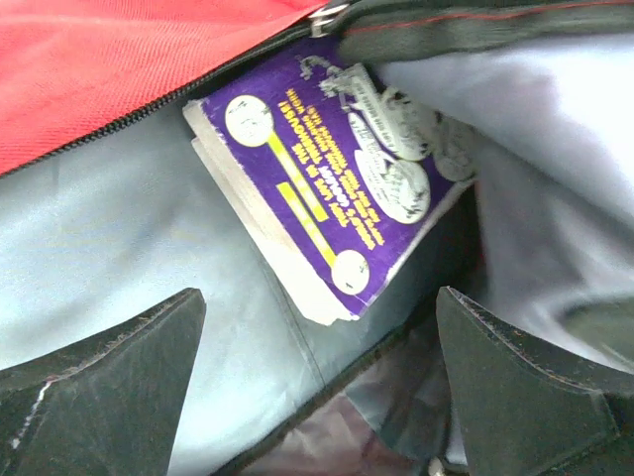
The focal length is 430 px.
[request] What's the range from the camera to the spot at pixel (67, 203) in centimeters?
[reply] 21.2
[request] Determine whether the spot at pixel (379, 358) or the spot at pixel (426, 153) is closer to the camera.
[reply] spot at pixel (426, 153)
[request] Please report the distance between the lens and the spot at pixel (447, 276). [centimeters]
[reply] 32.7
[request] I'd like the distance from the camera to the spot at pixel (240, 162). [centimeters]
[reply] 20.4
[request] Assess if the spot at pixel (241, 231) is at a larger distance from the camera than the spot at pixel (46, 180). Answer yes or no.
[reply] Yes
